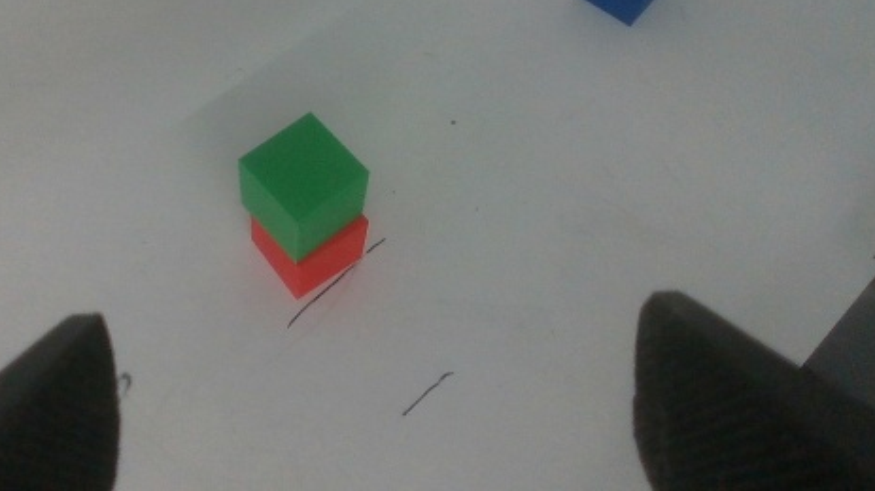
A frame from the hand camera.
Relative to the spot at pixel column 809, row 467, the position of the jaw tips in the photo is higher.
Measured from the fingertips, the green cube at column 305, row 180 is 0.308 meters away.
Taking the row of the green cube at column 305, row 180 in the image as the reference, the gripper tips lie below it.
